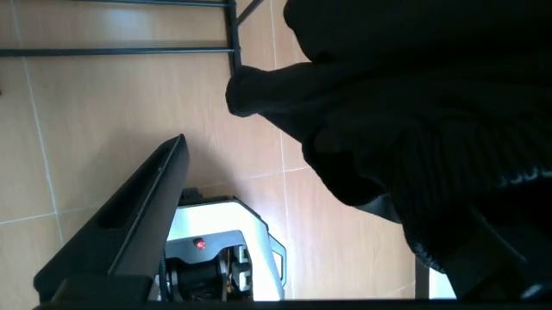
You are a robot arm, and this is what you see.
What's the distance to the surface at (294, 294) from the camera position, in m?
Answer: Roughly 1.34 meters.
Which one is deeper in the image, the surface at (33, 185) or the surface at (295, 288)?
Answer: That would be the surface at (295, 288).
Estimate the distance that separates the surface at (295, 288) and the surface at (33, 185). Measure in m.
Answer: roughly 1.11 meters
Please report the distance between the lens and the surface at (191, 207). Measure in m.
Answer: Estimated at 0.83 meters.
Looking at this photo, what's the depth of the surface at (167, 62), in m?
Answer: The depth is 1.00 meters.
